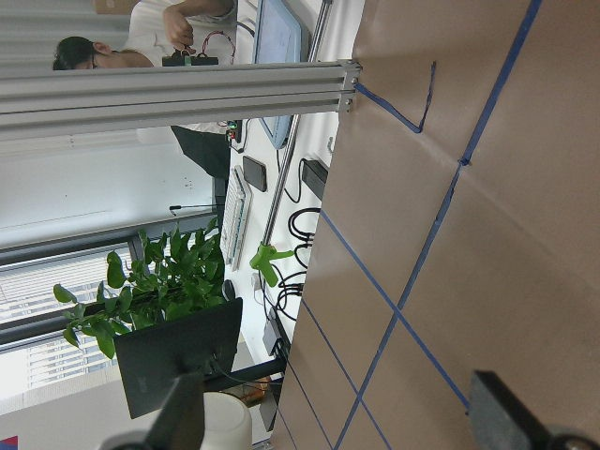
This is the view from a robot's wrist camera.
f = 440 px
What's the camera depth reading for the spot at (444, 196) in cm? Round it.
50 cm
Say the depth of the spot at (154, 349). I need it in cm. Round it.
106 cm
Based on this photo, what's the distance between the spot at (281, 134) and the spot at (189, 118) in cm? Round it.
47 cm
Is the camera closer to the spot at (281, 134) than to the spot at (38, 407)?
Yes
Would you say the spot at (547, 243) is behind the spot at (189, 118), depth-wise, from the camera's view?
No
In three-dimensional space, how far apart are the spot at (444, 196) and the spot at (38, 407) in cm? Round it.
269 cm
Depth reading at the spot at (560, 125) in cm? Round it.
36 cm
